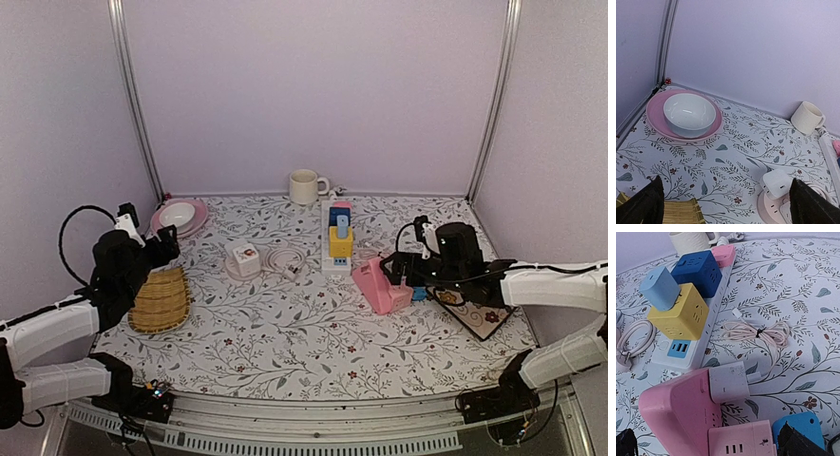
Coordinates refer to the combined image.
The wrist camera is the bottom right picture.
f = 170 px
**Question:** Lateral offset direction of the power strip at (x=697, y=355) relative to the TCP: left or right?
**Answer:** I'm going with left.

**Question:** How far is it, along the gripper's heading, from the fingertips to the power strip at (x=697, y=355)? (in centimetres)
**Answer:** That'd be 15.8 centimetres.

